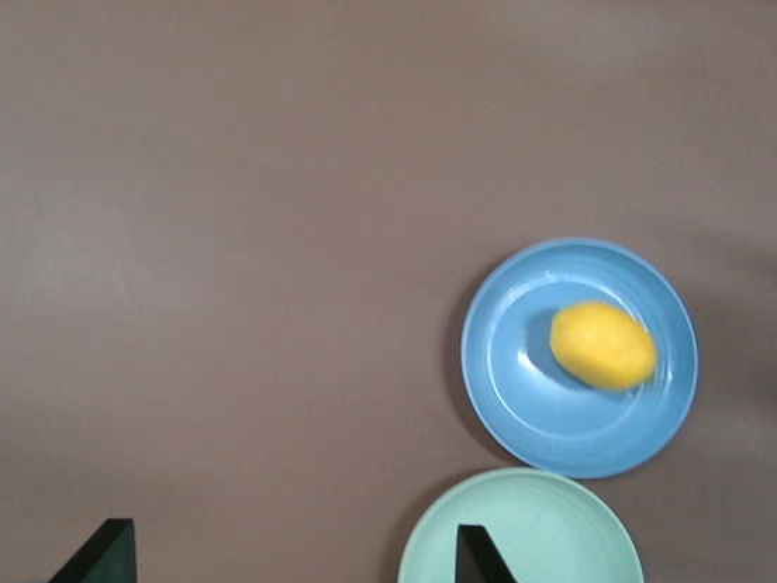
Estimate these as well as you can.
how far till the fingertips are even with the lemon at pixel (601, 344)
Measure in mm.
257 millimeters

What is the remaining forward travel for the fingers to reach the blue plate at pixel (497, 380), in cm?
30.0 centimeters

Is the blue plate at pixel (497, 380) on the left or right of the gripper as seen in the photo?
Right

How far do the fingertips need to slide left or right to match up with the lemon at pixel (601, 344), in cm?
21.7 centimeters right

